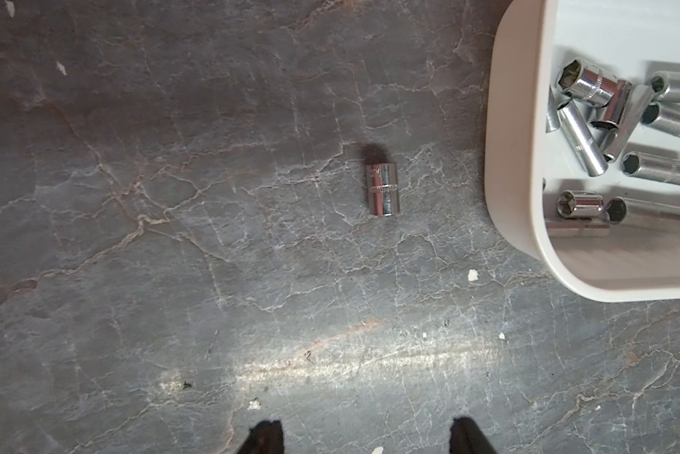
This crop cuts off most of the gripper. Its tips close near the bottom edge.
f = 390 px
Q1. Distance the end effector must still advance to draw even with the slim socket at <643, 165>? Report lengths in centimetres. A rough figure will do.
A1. Approximately 17 cm.

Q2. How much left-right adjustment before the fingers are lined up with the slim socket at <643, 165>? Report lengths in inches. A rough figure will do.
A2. About 7 in right, I think.

